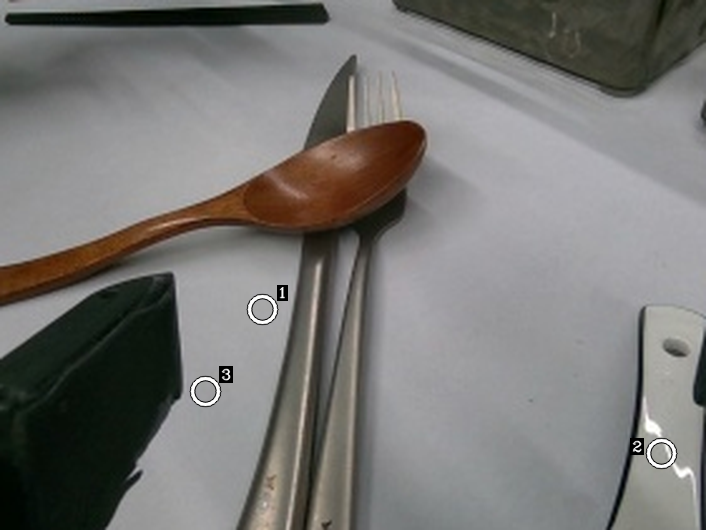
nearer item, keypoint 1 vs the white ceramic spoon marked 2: The white ceramic spoon marked 2
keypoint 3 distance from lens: 6.3 inches
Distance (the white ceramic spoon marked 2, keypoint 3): 4.6 inches
